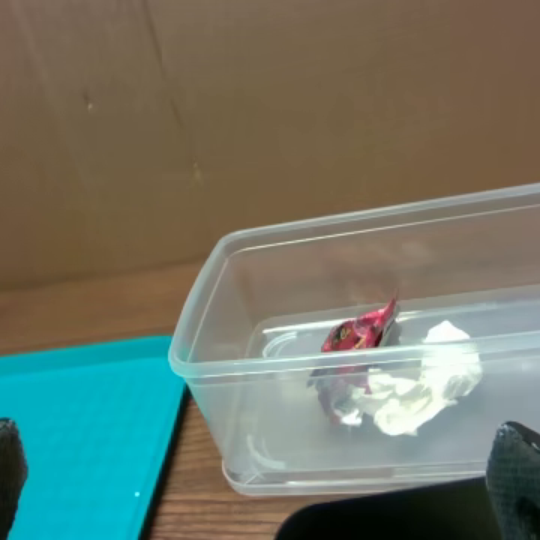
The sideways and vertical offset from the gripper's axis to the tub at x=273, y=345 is 2 cm to the right and 18 cm down.
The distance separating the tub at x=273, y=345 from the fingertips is 35 cm.
